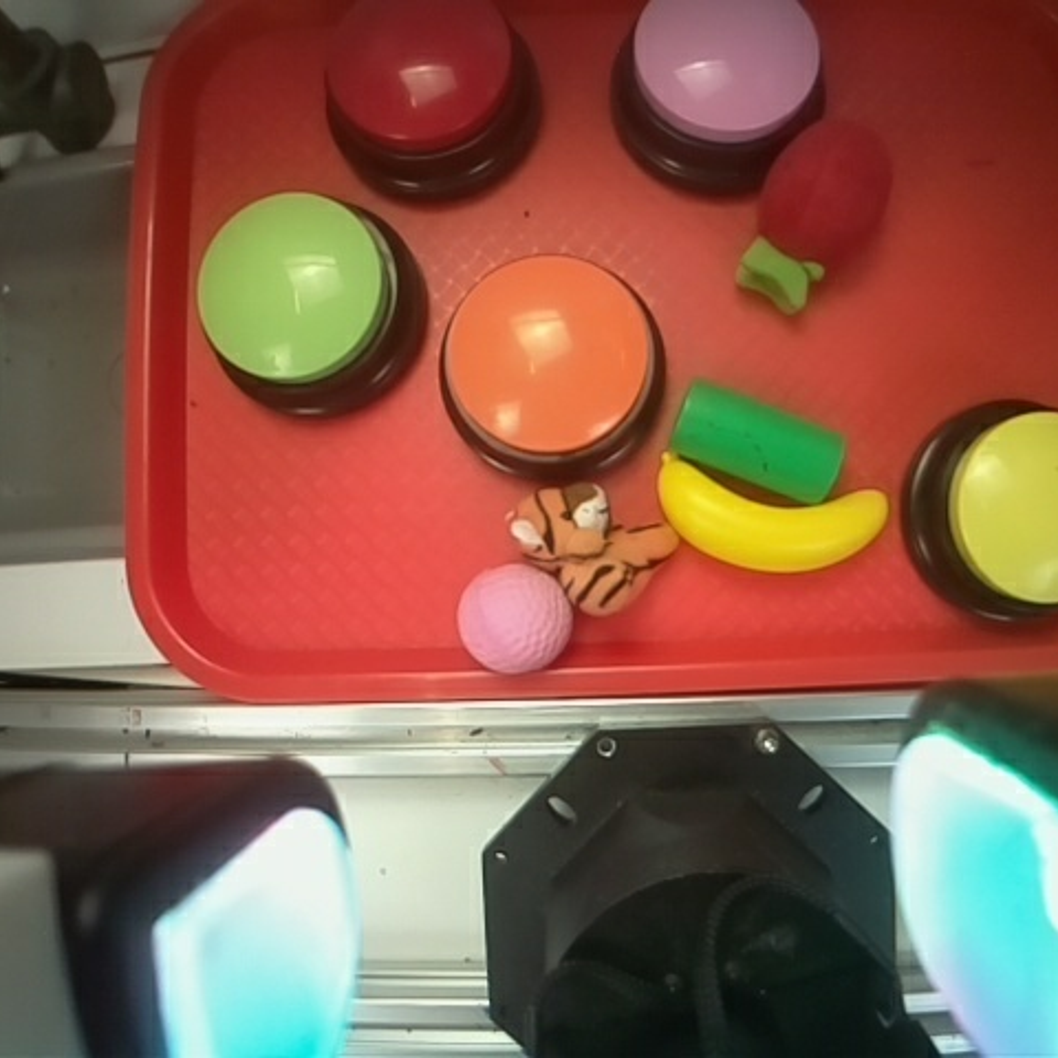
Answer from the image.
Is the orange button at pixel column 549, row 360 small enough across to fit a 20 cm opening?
Yep
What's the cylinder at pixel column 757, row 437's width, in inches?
1.2
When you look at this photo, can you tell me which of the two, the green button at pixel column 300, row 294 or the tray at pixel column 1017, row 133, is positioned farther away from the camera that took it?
tray
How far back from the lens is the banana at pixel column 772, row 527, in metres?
0.269
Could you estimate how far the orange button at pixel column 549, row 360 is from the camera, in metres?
0.259
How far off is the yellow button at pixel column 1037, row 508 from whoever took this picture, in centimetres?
25.9
